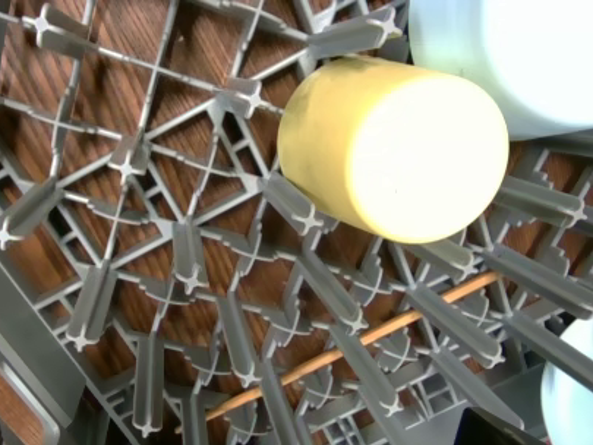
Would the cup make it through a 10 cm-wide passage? yes
